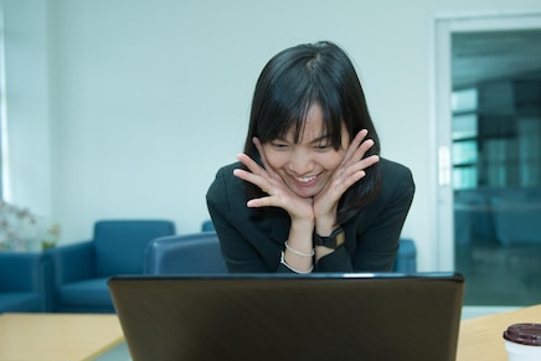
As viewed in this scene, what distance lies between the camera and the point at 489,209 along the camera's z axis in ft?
14.4

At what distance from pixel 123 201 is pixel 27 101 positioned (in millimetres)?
1038

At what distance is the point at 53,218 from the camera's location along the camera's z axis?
4.78 m

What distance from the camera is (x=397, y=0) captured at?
173 inches

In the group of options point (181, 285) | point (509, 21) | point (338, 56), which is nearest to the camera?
point (181, 285)

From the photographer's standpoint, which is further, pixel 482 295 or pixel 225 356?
pixel 482 295

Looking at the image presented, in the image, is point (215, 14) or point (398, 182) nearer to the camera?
point (398, 182)

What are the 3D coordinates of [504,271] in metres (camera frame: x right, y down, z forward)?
(1.71, 0.66, 4.44)

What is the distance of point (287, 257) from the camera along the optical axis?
1311 millimetres

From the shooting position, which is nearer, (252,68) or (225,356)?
(225,356)

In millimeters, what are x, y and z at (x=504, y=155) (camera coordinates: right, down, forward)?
(1676, -178, 4351)

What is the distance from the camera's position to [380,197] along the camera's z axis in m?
1.33

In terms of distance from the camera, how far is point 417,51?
14.4ft

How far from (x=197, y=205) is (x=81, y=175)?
97 centimetres

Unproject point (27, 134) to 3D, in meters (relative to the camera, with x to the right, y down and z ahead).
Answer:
(-1.83, -0.35, 4.81)

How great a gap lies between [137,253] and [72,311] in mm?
667

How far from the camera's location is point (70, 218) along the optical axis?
16.0ft

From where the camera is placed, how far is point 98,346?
2439 mm

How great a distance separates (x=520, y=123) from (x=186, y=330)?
4.12m

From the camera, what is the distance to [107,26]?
15.8 feet

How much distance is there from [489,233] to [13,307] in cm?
317

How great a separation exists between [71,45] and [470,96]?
305cm

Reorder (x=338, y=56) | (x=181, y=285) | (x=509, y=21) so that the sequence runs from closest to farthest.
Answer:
1. (x=181, y=285)
2. (x=338, y=56)
3. (x=509, y=21)
